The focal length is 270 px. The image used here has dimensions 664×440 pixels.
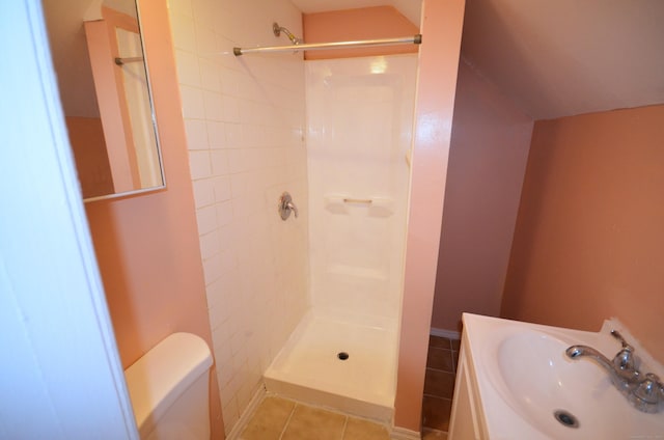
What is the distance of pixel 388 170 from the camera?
2.03 m

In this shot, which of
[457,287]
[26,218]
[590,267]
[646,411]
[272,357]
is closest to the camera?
[26,218]

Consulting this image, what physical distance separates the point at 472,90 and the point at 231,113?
1514 millimetres

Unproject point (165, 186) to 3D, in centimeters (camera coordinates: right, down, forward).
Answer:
(-57, -12, 93)

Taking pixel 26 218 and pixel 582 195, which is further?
pixel 582 195

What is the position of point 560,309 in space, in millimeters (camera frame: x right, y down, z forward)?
(1048, 411, 1244)

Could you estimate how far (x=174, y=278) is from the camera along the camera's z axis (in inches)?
39.4

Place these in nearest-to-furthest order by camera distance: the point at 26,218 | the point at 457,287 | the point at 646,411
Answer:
the point at 26,218 → the point at 646,411 → the point at 457,287

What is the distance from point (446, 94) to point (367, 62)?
1.04 meters

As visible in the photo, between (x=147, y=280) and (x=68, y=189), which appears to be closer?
(x=68, y=189)

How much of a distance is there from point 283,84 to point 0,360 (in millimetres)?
1696

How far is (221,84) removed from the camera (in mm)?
1180

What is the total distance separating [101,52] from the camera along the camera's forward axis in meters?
0.72

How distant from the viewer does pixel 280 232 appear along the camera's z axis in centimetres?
180

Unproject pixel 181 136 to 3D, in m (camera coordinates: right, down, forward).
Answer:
(-0.55, -0.30, 0.99)

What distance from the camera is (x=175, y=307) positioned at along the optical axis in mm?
1015

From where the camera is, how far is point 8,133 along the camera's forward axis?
31 centimetres

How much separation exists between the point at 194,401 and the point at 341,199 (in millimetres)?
1552

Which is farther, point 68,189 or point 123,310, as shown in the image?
point 123,310

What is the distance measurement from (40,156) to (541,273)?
1915 millimetres

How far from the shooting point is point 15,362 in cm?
37

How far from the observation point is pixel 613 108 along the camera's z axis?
1.00 meters

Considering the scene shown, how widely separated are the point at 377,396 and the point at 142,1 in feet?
6.58
